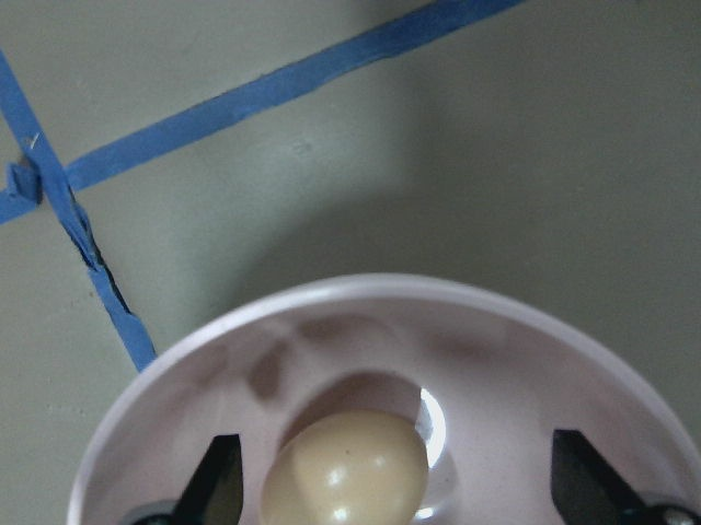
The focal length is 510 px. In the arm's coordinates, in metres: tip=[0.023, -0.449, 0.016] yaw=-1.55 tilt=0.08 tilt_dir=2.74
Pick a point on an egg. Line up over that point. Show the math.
Egg: pixel (354, 469)
Spot straight below the gripper: (392, 446)
Gap right in the picture ~ -0.012 m
Gap up in the picture ~ -0.002 m
Picture right, in the arm's axes = (cos(yaw), sin(yaw)) = (cos(-1.55), sin(-1.55)) = (0.021, -1.000)
Picture up, in the arm's axes = (-sin(yaw), cos(yaw)) = (1.000, 0.021)
Move = gap right * picture right + gap up * picture up = -0.012 * (0.021, -1.000) + (-0.002) * (1.000, 0.021) = (-0.002, 0.012) m
New position = tip + move = (0.023, -0.449) + (-0.002, 0.012) = (0.021, -0.437) m
Distance to move = sqrt((-0.002)**2 + 0.012**2) = 0.012 m
Already lined up (within 0.02 m)? 0.012 < 0.02, so yes
